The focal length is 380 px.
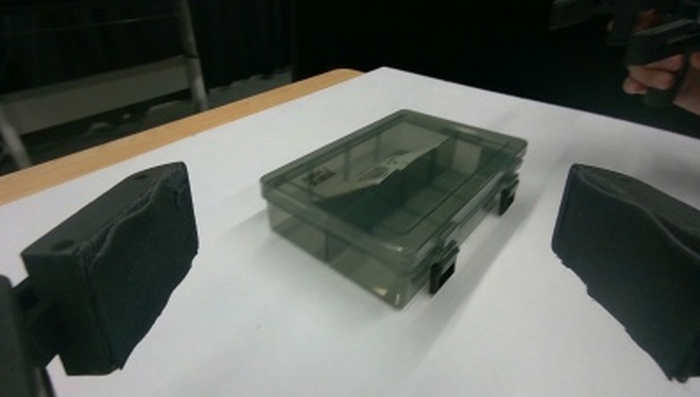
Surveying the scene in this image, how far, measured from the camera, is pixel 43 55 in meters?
1.440

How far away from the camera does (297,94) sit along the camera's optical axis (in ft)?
2.013

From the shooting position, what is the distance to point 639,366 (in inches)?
8.52

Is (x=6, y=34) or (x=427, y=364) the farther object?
(x=6, y=34)

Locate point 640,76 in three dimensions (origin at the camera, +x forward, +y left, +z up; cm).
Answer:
(34.6, -26.5, 11.1)

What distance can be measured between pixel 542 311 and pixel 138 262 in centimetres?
24.8

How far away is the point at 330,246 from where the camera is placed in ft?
0.863

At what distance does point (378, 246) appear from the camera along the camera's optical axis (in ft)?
0.755

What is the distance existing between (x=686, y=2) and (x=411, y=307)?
1.001ft

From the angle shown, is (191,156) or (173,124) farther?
(173,124)

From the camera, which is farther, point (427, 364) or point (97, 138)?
point (97, 138)

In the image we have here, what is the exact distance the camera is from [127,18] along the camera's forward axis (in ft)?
5.197

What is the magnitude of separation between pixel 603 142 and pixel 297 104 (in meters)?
0.405

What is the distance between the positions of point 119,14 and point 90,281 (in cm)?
191.6

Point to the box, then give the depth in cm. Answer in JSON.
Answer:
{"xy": [397, 194], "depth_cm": 32.7}

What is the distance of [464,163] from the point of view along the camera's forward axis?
1.260 feet

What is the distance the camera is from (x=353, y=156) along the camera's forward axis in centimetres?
36.3

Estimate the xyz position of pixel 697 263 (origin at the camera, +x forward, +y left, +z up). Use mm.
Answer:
(61, -56, -10)
